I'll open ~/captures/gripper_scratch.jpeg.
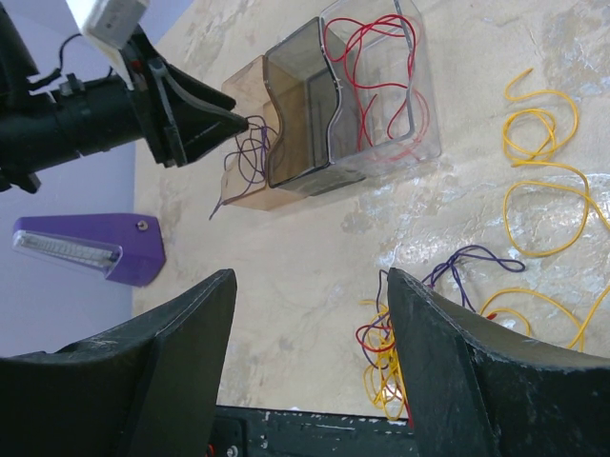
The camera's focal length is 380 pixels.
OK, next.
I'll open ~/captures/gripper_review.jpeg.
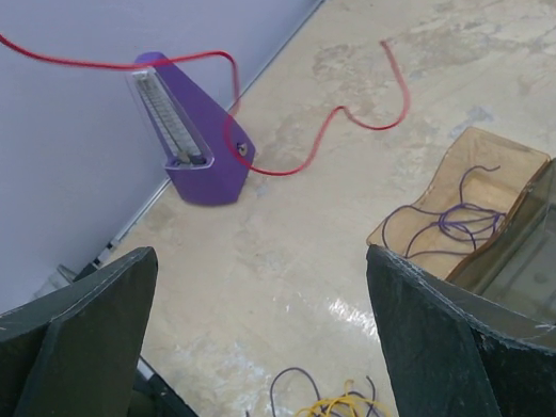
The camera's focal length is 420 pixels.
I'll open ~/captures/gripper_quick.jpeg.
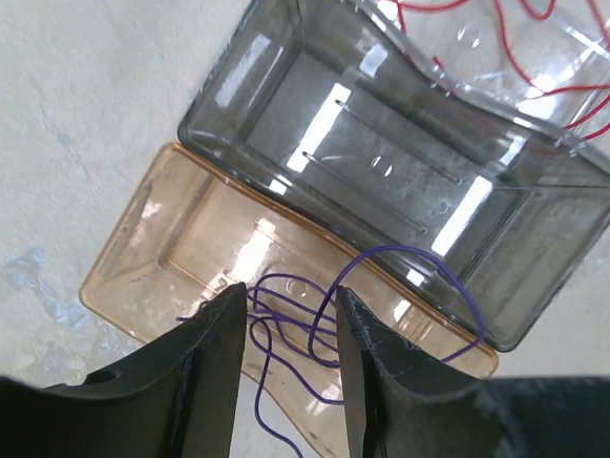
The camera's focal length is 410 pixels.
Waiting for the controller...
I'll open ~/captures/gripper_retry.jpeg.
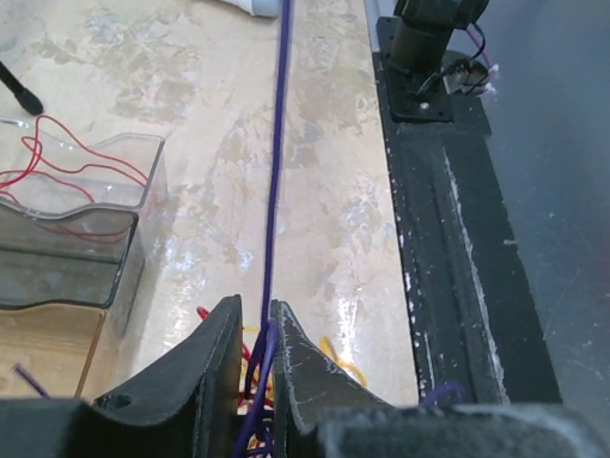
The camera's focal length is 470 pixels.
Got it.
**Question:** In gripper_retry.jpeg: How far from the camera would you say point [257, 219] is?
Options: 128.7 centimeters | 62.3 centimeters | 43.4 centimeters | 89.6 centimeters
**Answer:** 43.4 centimeters

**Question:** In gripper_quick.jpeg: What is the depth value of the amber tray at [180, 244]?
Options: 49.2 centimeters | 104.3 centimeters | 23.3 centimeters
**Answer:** 23.3 centimeters

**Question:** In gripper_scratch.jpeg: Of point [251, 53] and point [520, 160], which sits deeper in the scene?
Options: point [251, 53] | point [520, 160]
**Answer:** point [251, 53]

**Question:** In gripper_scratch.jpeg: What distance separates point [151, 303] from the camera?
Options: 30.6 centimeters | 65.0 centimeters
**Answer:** 65.0 centimeters

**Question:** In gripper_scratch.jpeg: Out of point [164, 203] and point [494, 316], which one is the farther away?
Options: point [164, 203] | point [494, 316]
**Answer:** point [164, 203]

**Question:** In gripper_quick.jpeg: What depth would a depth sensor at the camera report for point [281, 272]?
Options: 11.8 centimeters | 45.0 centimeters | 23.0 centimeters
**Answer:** 23.0 centimeters

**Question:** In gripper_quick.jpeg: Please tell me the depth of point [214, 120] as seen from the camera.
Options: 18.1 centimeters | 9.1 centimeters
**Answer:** 18.1 centimeters

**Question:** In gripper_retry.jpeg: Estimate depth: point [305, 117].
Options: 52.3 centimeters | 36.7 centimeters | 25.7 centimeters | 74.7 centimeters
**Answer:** 52.3 centimeters

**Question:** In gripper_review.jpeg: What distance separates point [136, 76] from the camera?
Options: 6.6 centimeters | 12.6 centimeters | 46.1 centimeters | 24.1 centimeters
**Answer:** 46.1 centimeters

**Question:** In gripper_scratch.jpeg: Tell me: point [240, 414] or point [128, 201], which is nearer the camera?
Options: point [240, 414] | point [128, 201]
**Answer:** point [240, 414]

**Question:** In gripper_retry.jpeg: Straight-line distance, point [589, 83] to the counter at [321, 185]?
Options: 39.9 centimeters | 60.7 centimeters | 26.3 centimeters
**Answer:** 39.9 centimeters

